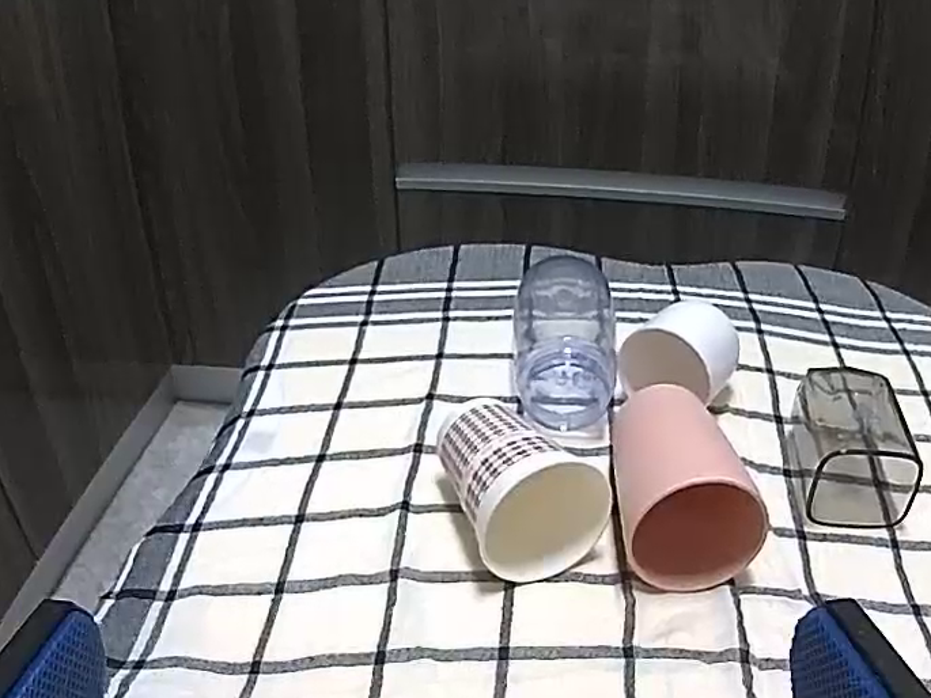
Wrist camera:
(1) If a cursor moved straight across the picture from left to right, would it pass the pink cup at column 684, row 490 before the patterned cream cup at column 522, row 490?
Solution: no
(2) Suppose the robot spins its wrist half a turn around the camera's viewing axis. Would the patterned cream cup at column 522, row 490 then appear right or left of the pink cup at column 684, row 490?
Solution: right
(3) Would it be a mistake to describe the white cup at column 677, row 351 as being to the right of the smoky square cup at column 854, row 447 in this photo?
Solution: yes
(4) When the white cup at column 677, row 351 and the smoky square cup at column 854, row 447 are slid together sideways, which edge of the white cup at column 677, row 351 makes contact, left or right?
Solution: right
